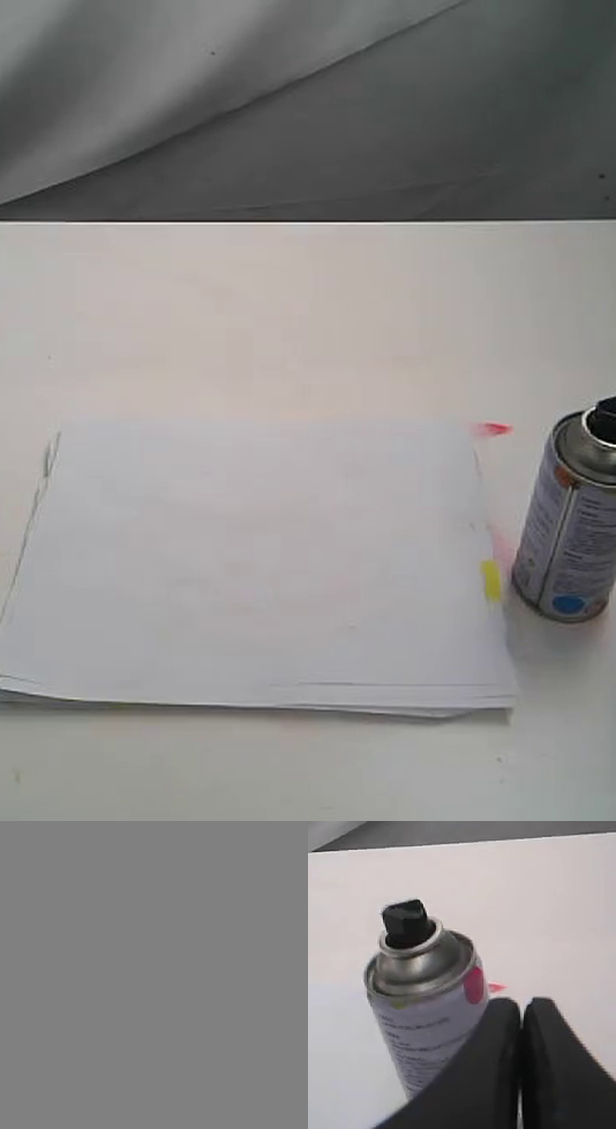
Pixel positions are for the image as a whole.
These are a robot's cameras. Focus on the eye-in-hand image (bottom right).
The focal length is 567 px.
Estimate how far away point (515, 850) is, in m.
0.688
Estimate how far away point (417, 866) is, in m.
0.699
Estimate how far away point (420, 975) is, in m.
0.271
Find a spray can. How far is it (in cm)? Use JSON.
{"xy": [424, 1003], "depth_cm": 26.9}
